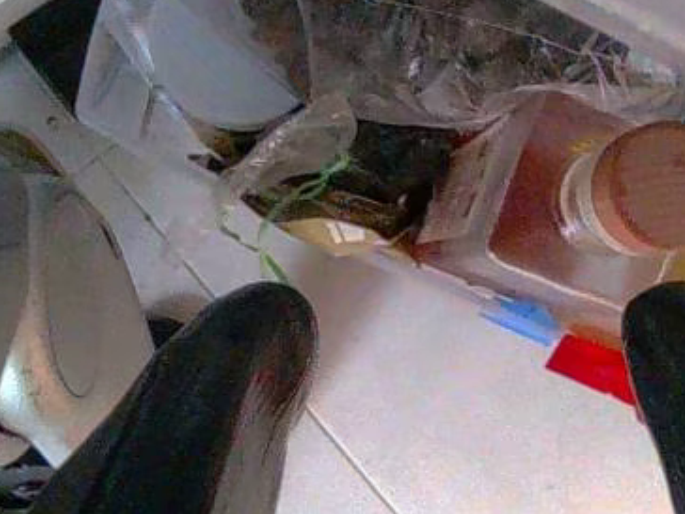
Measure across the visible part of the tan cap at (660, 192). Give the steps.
Real size: about 3.1 cm
Endpoints: (660, 123), (660, 249)
Size in the image = 249 - 123 = 126 px
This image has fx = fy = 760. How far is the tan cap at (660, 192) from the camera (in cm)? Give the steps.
Distance from the camera = focal length * real size / size in the image = 760 * 3.1 / 126 = 18.7 cm
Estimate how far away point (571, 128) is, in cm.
23.4
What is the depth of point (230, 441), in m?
0.068
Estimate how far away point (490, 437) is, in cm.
63.6
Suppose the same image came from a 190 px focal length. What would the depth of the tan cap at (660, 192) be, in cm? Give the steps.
Distance from the camera = focal length * real size / size in the image = 190 * 3.1 / 126 = 4.7 cm
